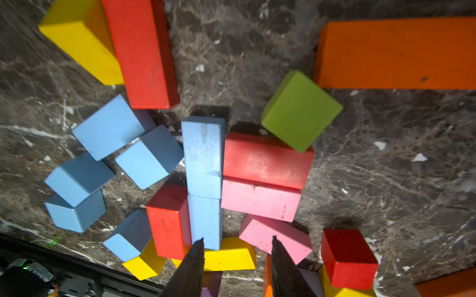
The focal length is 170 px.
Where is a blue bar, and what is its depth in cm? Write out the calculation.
Position in the image: (203, 157)
Endpoints: (185, 156), (223, 158)
Size in pixels = √((223 - 185)² + (158 - 156)²) = 38 px
Physical size ≈ 2.9 cm
Depth = focal length × physical size / size in pixels = 170 × 2.9 / 38 = 13.0 cm
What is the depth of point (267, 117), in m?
0.089
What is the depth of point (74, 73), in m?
0.128
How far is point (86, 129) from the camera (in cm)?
12.8
